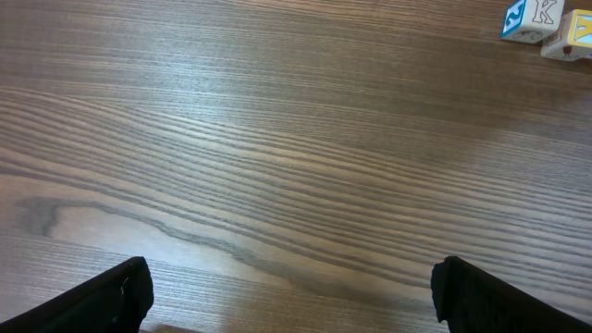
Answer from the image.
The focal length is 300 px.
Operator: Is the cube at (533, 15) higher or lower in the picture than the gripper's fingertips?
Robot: higher
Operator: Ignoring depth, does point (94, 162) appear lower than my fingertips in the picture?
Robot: no
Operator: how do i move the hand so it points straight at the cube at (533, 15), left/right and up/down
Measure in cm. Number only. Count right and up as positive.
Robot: 19.9, 7.7
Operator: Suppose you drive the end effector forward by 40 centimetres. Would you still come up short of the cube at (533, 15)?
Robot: no
